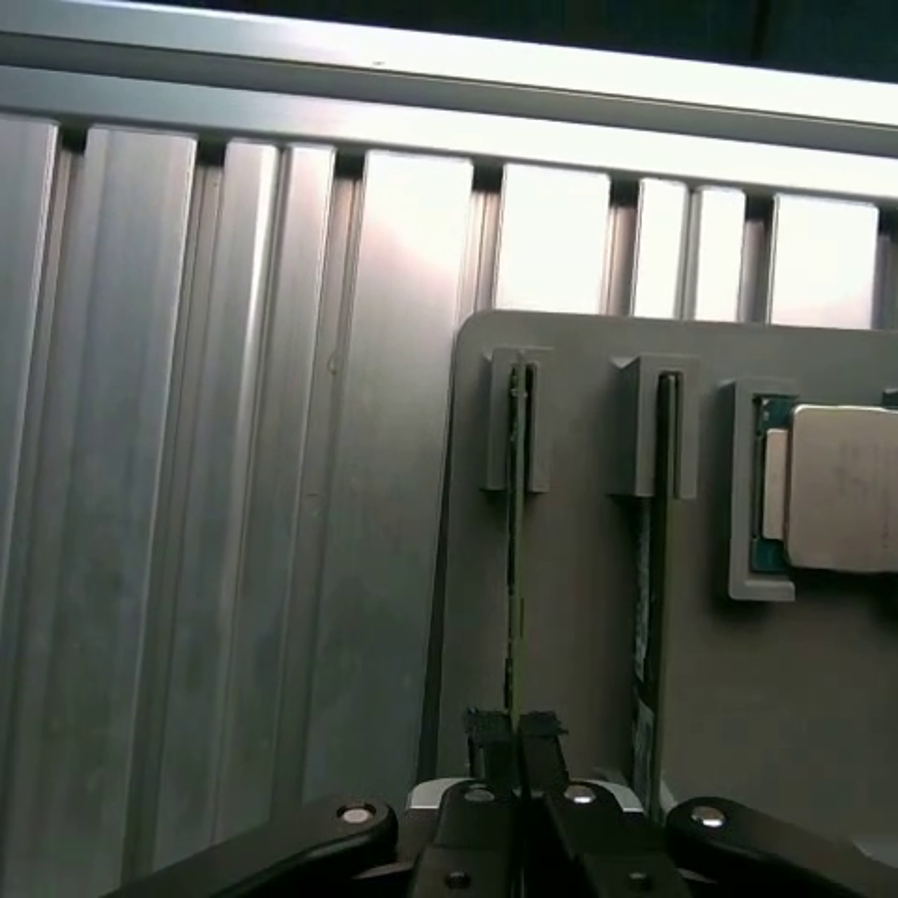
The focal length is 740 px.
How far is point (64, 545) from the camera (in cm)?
20.5
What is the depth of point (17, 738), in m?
0.202
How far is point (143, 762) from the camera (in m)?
0.203
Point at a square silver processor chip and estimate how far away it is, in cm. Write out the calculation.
Location: (859, 487)
Edge pixels: (856, 571), (862, 406)
Span in the image = √((862 − 856)² + (571 − 406)²) = 165 px
Real span ≈ 4.3 cm
Distance = focal length × real span / span in the image = 740 × 4.3 / 165 = 19.3 cm
